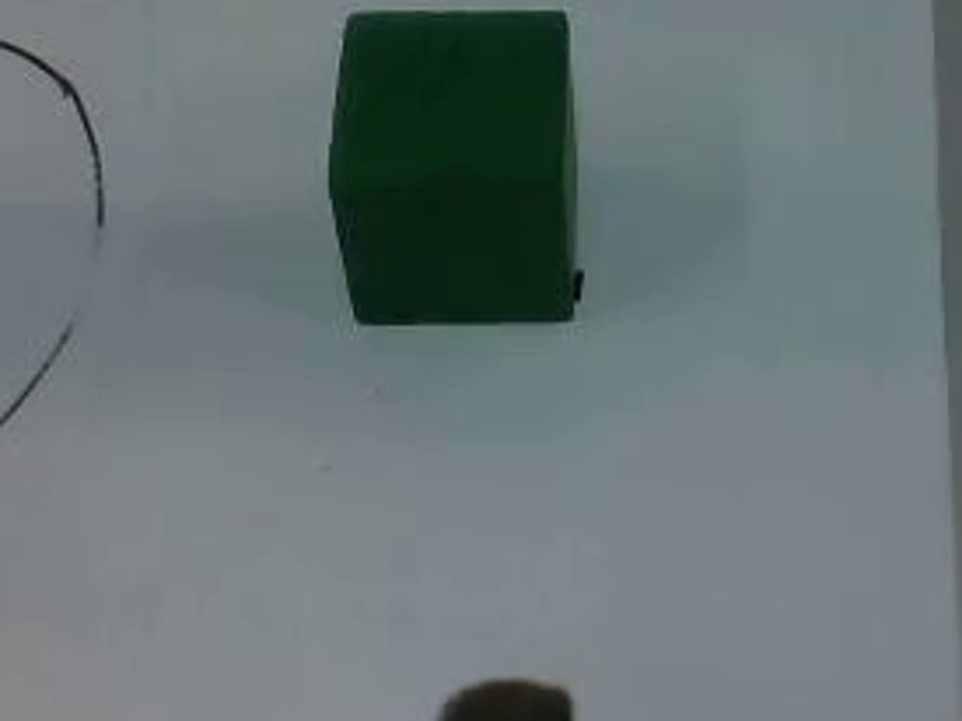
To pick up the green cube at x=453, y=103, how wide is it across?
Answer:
4.9 cm
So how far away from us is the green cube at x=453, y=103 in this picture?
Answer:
44.0 cm
